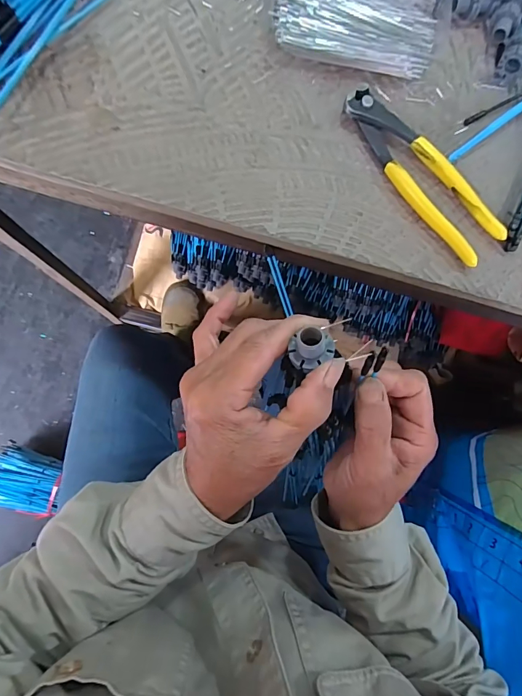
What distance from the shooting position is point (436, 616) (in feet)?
0.85

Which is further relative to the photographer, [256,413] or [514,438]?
[514,438]

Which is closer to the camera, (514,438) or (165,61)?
(165,61)

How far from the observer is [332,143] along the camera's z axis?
33.9 centimetres

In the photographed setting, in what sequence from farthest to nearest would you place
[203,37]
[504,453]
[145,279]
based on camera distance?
1. [145,279]
2. [504,453]
3. [203,37]

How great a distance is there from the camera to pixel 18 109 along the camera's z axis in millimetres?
331

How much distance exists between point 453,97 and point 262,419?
13.11 inches

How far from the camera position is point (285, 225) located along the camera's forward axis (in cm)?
32.4

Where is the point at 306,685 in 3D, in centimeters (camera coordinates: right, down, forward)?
(2.6, 19.4, 20.8)

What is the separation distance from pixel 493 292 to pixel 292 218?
6.90 inches

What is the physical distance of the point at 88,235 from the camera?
1.10 meters

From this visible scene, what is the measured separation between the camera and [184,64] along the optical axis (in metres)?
0.34

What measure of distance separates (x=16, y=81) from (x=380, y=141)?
0.28 metres

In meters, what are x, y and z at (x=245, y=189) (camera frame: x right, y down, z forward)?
(-0.010, -0.122, 0.328)

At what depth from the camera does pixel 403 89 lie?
0.35 meters

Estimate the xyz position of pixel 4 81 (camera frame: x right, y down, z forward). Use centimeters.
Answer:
(-18.7, -19.4, 33.2)

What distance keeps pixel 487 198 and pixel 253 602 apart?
36.3 cm

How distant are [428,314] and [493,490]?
396 millimetres

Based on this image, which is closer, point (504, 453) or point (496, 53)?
point (496, 53)

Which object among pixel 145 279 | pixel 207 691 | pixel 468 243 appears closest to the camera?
pixel 207 691

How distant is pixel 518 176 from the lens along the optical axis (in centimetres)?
33.8

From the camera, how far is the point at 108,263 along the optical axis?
42.89 inches

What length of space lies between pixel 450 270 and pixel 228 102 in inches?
8.81
